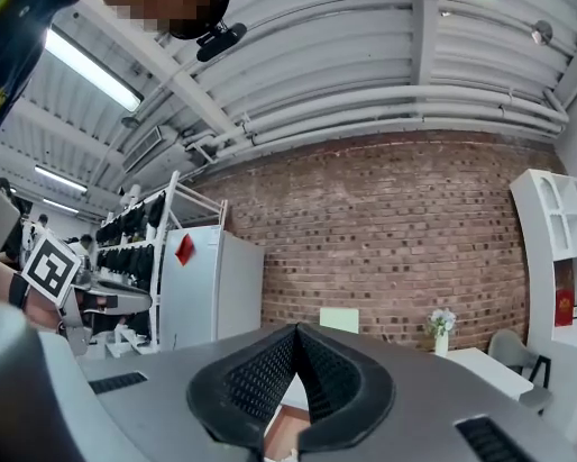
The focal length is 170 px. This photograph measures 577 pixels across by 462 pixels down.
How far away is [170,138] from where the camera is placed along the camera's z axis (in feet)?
5.220

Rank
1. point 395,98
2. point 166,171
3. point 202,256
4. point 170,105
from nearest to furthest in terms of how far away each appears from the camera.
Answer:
1. point 202,256
2. point 395,98
3. point 170,105
4. point 166,171

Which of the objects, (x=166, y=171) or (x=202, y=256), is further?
(x=166, y=171)

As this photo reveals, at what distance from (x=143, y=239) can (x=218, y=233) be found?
3.178 feet

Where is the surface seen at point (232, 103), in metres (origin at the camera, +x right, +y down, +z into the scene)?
(-0.586, -1.304, 1.507)

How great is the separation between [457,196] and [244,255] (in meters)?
1.658

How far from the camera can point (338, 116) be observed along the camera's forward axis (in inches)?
48.66

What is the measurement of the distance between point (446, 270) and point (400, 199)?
61.6cm

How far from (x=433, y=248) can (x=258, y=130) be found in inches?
70.34

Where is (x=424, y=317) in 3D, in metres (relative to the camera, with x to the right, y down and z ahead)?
(0.905, 0.577, 0.859)

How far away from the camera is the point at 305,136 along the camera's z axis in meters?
1.425

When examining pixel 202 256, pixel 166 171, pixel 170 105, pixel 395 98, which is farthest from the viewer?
pixel 166 171

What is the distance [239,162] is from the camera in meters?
1.920

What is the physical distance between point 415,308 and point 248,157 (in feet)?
6.931

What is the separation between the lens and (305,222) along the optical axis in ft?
4.540

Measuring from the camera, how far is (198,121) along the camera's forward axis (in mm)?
1686

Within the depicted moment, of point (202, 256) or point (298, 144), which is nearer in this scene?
point (202, 256)

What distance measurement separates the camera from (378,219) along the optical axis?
116.2cm

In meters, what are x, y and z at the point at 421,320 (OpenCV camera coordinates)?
(0.882, 0.599, 0.862)

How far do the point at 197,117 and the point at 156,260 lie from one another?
159.6cm

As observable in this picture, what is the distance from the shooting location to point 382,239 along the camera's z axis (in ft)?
3.661

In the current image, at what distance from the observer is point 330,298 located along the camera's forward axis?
1.150m

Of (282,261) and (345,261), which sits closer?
(345,261)
